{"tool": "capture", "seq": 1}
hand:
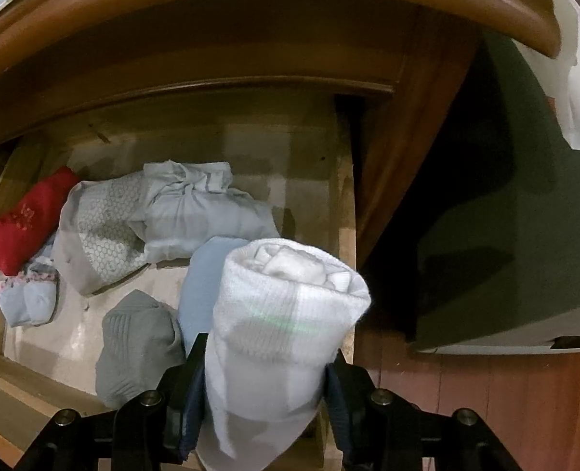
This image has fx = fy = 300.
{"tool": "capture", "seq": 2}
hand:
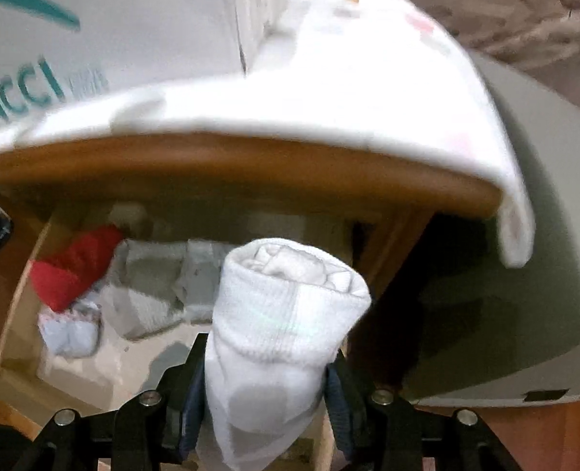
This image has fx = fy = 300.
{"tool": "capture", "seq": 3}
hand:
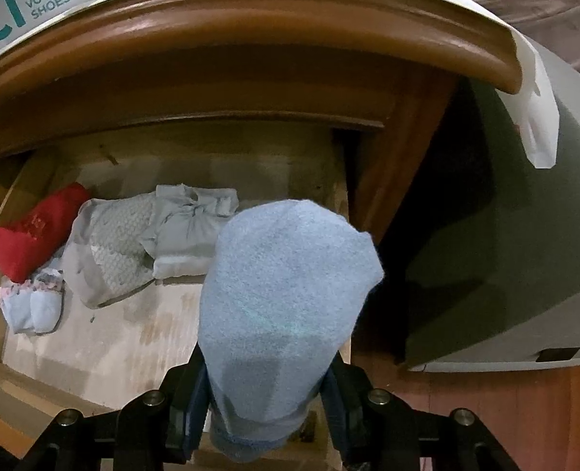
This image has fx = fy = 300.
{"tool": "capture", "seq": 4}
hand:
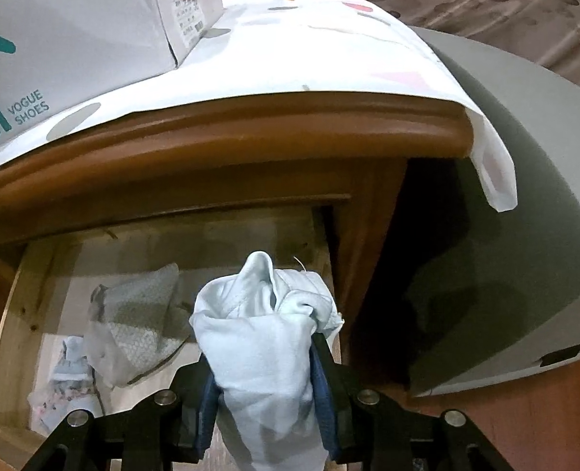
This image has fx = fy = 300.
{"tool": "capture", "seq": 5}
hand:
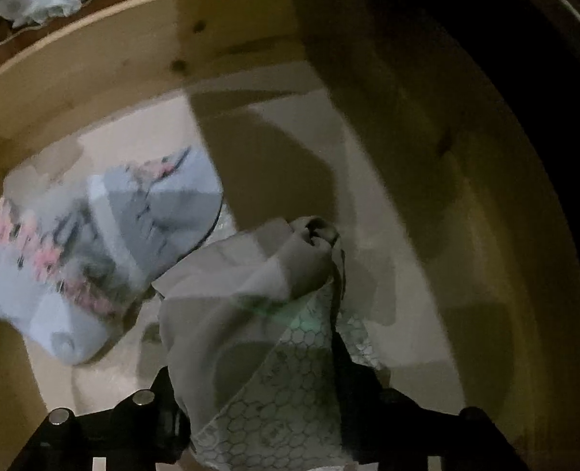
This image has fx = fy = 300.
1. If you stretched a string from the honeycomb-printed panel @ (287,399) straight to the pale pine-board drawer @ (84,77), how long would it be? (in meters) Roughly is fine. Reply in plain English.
Straight line: 0.16 m.
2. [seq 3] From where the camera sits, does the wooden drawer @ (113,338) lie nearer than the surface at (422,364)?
Yes.
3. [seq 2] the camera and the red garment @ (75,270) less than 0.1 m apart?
No.
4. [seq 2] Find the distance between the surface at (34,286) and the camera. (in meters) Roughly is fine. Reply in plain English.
I'd estimate 0.23 m.
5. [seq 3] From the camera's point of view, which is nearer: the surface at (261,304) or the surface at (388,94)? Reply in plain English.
Should be the surface at (261,304).
